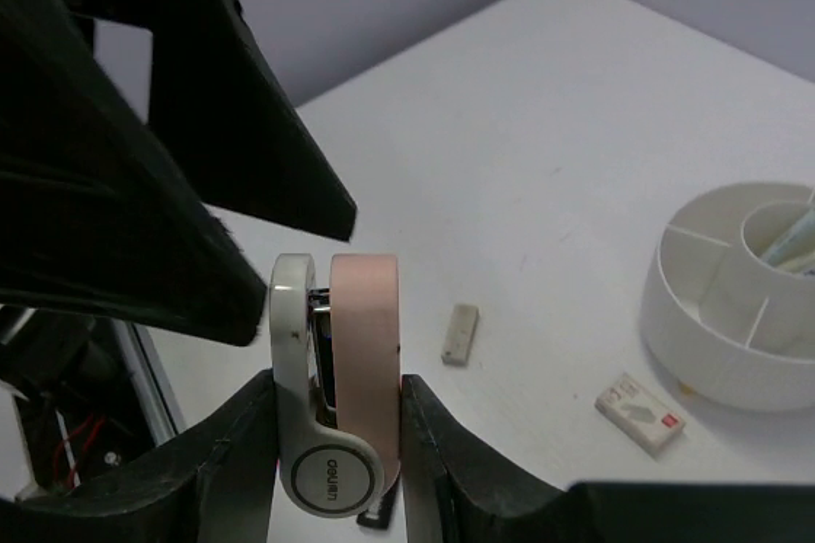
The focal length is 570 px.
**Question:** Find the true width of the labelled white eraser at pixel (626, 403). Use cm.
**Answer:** Around 3.4 cm

